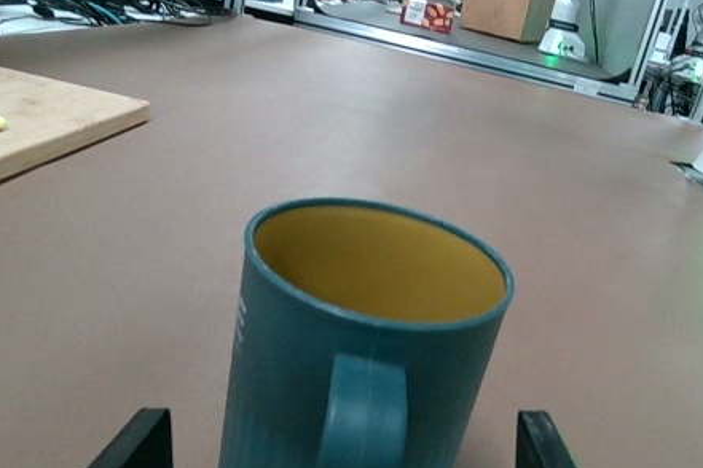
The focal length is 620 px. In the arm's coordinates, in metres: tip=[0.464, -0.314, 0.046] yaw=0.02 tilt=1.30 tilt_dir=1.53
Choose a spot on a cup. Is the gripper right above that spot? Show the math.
Cup: at (361, 392)
Spot straight below the gripper: (345, 423)
Offset right in the image ≈ 0.001 m
Offset up in the image ≈ -0.015 m (as if seen from straight overhead; perspective puts the point's pixel above the landing spot)
Image right, in the arm's axes = (cos(yaw), sin(yaw)) = (cos(0.02), sin(0.02)) = (1.000, 0.020)
Image up, in the arm's axes = (-sin(yaw), cos(yaw)) = (-0.020, 1.000)
Move = offset right × image right + offset up × image up = 0.001 × (1.000, 0.020) + (-0.015) × (-0.020, 1.000) = (0.001, -0.015) m
Target = tip + move = (0.464, -0.314) + (0.001, -0.015) = (0.465, -0.329) m
Length of the move = √(0.001² + (-0.015)²) = 0.015 m
Lined up (within 0.02 m)? 0.015 < 0.02, so yes
